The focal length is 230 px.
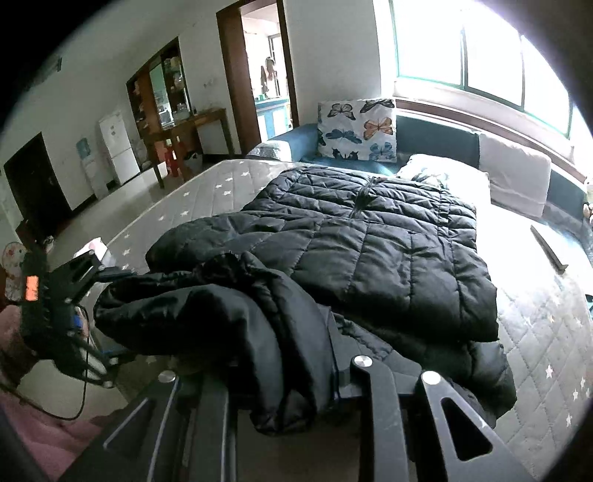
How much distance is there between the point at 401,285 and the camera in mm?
220

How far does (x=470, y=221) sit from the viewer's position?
0.30 m

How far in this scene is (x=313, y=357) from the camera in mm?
77

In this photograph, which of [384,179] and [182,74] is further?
[182,74]

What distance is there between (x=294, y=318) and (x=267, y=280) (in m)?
0.02

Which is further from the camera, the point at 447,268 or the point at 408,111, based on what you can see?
the point at 408,111

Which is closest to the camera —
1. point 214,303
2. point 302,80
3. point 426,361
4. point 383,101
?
point 214,303

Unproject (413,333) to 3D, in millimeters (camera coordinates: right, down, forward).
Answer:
(116, 79, 198)

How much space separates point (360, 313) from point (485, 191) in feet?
4.08

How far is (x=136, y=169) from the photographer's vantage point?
3163mm

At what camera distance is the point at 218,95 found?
6.819 ft

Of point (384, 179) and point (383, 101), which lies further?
point (383, 101)

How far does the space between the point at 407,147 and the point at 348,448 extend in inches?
70.23

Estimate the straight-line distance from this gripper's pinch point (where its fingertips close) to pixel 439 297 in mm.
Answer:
157

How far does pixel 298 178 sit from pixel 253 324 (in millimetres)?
425

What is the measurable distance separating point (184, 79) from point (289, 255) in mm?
3321

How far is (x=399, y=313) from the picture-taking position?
0.671ft

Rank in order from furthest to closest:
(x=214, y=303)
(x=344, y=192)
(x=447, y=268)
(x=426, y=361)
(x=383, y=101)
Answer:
1. (x=383, y=101)
2. (x=344, y=192)
3. (x=447, y=268)
4. (x=426, y=361)
5. (x=214, y=303)

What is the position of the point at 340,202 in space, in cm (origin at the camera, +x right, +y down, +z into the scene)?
(7.7, -9.3, 39.6)

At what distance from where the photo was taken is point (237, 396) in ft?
0.22

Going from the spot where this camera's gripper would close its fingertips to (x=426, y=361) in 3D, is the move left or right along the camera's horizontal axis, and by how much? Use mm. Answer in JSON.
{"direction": "right", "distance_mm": 121}

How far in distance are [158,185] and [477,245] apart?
3.38 meters

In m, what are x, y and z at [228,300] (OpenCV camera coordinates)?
(-0.027, 0.017, 0.085)

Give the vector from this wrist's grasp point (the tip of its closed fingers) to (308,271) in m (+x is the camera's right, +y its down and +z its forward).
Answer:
(0.012, -0.018, 0.125)

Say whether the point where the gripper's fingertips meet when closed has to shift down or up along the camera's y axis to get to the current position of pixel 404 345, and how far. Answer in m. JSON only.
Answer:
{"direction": "down", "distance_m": 0.052}

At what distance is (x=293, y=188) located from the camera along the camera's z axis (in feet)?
1.41

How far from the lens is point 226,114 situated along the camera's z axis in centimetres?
224.0
